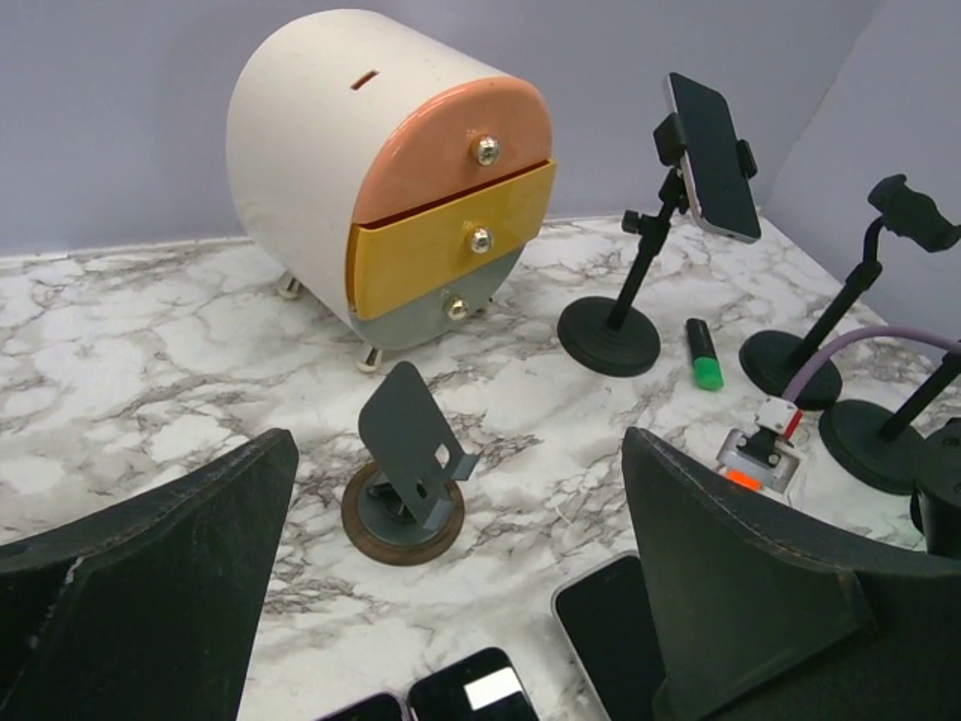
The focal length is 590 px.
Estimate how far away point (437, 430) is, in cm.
40.8
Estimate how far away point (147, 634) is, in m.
0.08
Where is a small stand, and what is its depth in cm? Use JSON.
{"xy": [406, 484], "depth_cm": 37.8}
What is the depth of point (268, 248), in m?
0.52
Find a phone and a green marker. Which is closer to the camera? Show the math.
Phone: pixel (478, 690), depth ≈ 36.5 cm
Green marker: pixel (709, 376), depth ≈ 60.9 cm
Depths: 36.5 < 60.9
Answer: phone
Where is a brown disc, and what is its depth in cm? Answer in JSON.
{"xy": [388, 555], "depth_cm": 42.1}
